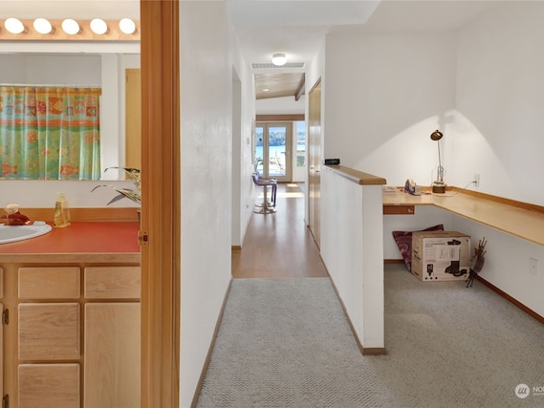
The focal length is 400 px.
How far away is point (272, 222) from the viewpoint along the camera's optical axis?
21.6 feet

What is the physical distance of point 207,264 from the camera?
222cm

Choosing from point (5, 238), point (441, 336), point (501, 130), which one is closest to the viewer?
point (5, 238)

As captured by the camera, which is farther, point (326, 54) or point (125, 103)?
point (326, 54)

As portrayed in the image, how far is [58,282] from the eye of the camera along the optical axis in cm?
151

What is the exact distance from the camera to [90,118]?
6.97ft

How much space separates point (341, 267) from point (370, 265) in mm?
739

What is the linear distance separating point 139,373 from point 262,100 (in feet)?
38.0

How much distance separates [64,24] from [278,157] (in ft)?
38.0

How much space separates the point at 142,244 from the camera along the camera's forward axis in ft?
4.59

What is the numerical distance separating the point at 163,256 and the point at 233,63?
9.72 feet

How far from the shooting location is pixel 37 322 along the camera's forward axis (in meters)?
1.51

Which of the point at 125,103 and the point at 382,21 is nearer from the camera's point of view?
the point at 125,103

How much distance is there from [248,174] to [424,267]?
3131mm

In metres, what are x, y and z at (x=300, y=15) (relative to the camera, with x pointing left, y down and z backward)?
(-0.26, -1.72, -3.62)

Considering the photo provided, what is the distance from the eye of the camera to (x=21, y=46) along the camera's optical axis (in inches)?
81.7

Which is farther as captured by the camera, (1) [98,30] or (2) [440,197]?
(2) [440,197]

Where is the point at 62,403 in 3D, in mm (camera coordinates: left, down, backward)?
(805, 769, -1545)

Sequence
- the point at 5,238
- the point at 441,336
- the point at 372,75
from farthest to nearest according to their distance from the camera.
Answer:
the point at 372,75, the point at 441,336, the point at 5,238

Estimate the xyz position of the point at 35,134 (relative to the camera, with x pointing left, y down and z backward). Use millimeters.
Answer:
(1236, -366, -2106)

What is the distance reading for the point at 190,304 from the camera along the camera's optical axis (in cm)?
177

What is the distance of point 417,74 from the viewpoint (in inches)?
156

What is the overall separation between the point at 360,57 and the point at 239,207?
6.98 ft
